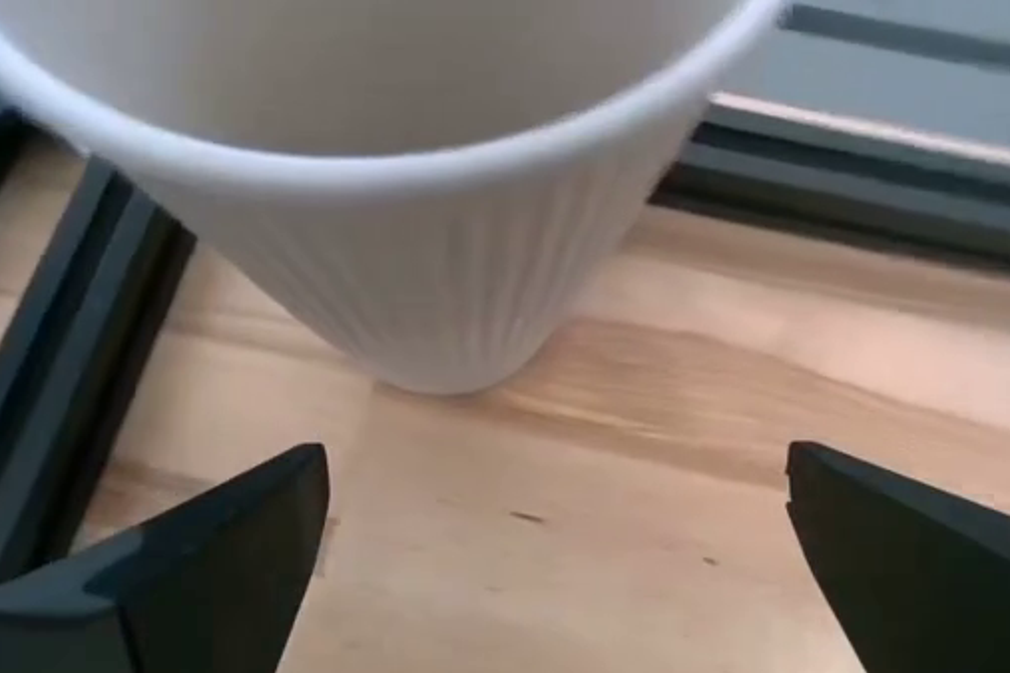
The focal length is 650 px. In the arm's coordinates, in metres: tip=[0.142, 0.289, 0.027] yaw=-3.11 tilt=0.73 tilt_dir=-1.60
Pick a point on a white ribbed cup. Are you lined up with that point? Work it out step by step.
White ribbed cup: at (401, 180)
Where the gripper would land if lowered vertically: (542, 512)
Error right in the picture ≈ -0.022 m
Error up in the picture ≈ 0.013 m
Picture right, in the arm's axes = (cos(yaw), sin(yaw)) = (cos(-3.11), sin(-3.11)) = (-1.000, -0.032)
Picture up, in the arm's axes = (-sin(yaw), cos(yaw)) = (0.032, -1.000)
Move = error right · picture right + error up · picture up = -0.022 · (-1.000, -0.032) + 0.013 · (0.032, -1.000) = (0.022, -0.012) m
New position = tip + move = (0.142, 0.289) + (0.022, -0.012) = (0.164, 0.277) m
Length of the move = √(0.022² + (-0.012)²) = 0.025 m
Lined up (within 0.02 m)? 0.025 ≥ 0.02, so no
